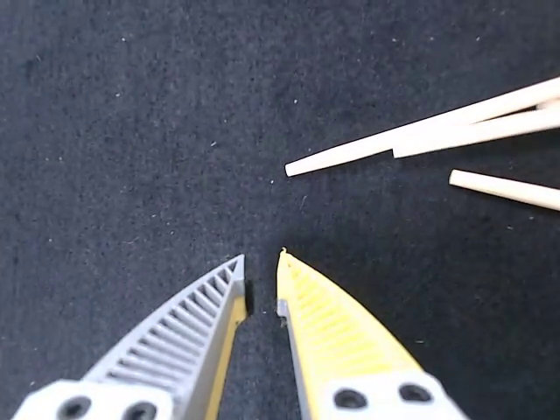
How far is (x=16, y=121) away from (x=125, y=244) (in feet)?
0.219

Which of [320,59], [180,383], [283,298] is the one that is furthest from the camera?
[320,59]

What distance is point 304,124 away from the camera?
132 mm

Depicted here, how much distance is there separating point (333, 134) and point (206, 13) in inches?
2.47

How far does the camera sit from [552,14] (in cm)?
11.9

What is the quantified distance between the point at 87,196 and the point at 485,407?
14.9 centimetres

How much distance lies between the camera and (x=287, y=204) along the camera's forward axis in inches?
5.21

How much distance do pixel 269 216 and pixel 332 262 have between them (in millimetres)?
26

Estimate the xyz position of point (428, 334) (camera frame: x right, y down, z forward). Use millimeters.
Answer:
(48, 40, 123)

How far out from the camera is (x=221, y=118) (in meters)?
0.138

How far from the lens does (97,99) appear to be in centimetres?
14.8

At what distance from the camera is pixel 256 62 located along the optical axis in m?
0.136

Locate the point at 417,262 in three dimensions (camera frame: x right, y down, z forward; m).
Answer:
(0.046, 0.018, 0.124)

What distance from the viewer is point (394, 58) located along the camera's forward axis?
0.418 feet

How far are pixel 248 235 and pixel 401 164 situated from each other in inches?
2.15

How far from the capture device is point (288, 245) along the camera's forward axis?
5.19 inches

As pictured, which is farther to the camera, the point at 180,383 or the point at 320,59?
the point at 320,59

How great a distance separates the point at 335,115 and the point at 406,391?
3.33 inches

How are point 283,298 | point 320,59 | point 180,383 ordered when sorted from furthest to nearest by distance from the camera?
point 320,59 > point 283,298 > point 180,383

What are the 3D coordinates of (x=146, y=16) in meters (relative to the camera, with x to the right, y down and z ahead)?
(-0.045, -0.069, 0.145)

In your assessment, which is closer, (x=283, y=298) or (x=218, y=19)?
(x=283, y=298)

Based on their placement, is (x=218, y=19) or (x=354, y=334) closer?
(x=354, y=334)

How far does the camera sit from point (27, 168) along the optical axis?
153 mm
